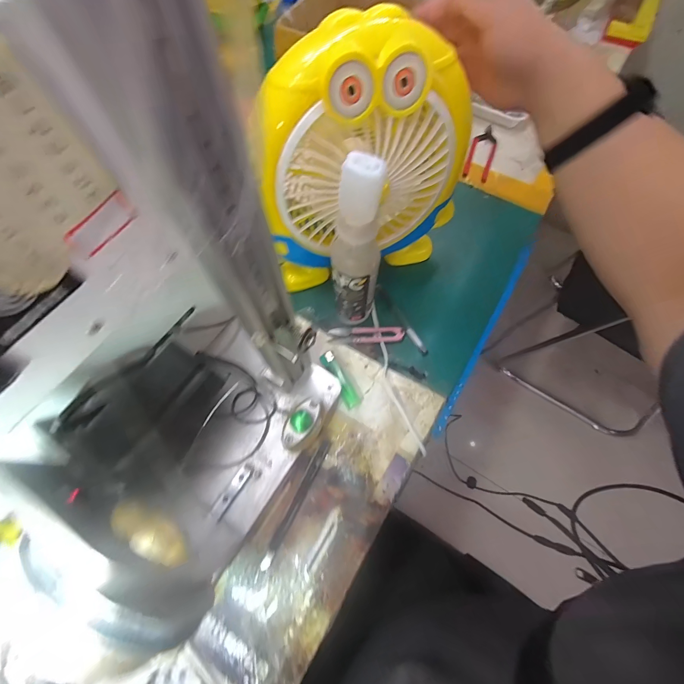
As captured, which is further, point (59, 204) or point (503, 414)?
point (503, 414)

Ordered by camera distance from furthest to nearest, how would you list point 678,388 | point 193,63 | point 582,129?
point 582,129 > point 678,388 > point 193,63

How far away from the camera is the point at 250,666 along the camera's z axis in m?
0.30

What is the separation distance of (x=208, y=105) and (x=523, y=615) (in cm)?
46.7

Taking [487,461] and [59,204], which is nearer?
[59,204]

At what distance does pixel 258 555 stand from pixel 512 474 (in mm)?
928

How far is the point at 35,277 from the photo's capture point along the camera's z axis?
0.510ft

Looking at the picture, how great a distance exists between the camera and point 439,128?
0.996ft

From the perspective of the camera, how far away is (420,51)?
0.24 m

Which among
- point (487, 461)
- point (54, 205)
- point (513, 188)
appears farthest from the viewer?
point (487, 461)

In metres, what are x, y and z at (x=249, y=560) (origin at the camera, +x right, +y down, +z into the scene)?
(-0.097, 0.228, 0.333)

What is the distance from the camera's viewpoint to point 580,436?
3.499 feet

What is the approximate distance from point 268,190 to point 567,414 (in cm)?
121.8

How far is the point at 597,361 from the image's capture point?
107.9cm

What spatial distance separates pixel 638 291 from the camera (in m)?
0.28

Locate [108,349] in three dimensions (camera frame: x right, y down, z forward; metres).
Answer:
(-0.230, 0.008, 0.314)

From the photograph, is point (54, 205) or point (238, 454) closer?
point (54, 205)

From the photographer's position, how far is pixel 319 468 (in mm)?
368

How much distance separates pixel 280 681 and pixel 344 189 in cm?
44.4

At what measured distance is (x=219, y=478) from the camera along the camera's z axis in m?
0.35

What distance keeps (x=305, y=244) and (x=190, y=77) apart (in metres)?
0.28

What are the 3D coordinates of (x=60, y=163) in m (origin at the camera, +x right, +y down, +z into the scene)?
(-0.130, -0.083, 0.147)

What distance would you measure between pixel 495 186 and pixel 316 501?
1.832ft
